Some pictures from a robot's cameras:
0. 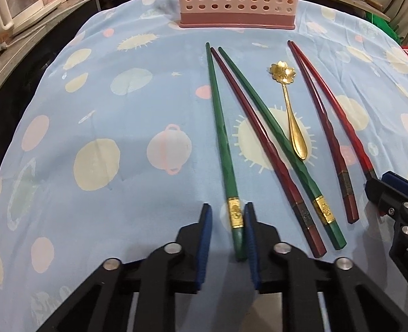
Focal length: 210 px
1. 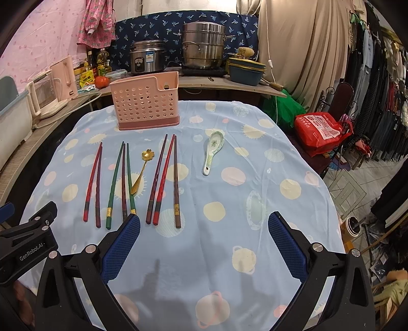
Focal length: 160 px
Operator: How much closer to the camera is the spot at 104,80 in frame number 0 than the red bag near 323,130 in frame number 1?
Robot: 598 millimetres
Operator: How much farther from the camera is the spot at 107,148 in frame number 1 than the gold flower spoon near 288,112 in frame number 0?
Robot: 177 millimetres
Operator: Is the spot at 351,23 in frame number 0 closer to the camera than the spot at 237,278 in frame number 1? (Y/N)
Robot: N
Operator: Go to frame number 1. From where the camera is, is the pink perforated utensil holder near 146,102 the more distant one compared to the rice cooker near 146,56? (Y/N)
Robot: N
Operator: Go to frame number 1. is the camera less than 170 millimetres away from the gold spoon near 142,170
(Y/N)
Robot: N
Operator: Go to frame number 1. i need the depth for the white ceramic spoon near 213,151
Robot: about 343 millimetres
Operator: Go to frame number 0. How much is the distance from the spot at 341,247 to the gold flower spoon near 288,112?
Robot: about 119 millimetres
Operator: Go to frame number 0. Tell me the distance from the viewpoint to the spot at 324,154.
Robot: about 143 millimetres
